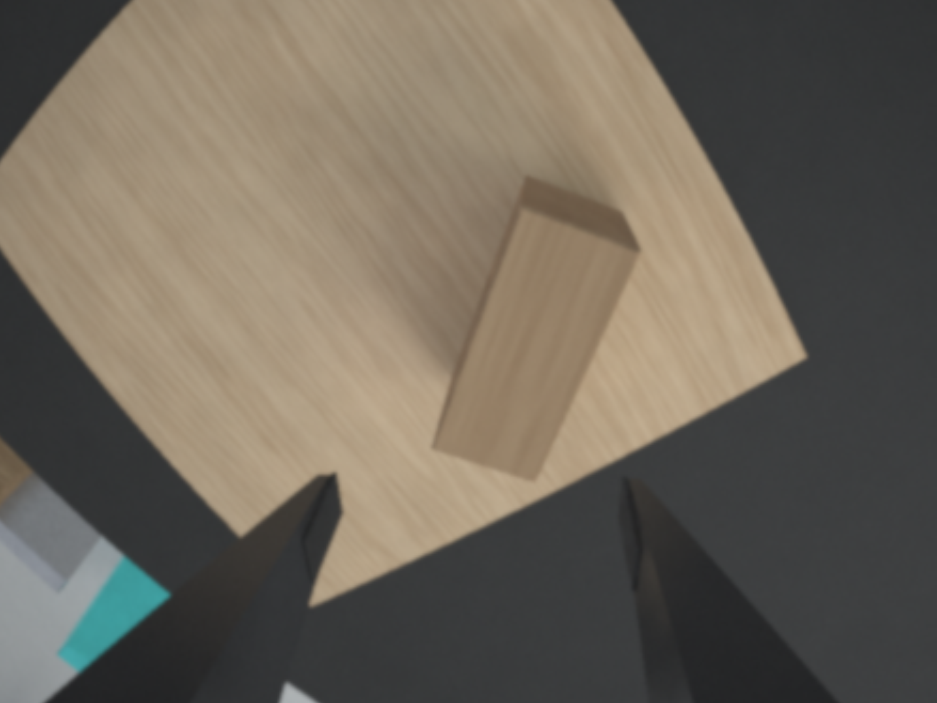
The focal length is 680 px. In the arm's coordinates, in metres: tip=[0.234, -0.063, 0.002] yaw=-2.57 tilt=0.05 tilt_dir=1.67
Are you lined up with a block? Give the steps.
Block: at (536, 327)
Spot straight below the gripper: (506, 313)
Error right in the image: about 0.010 m
Error up in the image: about -0.005 m
Image right, in the arm's axes = (cos(yaw), sin(yaw)) = (cos(-2.57), sin(-2.57)) = (-0.841, -0.541)
Image up, in the arm's axes = (-sin(yaw), cos(yaw)) = (0.541, -0.841)
Move = error right * image right + error up * image up = 0.010 * (-0.841, -0.541) + (-0.005) * (0.541, -0.841) = (-0.011, -0.001) m
Goal = tip + move = (0.234, -0.063) + (-0.011, -0.001) = (0.223, -0.064) m
Distance to move = sqrt((-0.011)^2 + (-0.001)^2) = 0.011 m
Lined up (within 0.02 m)? 0.011 < 0.02, so yes
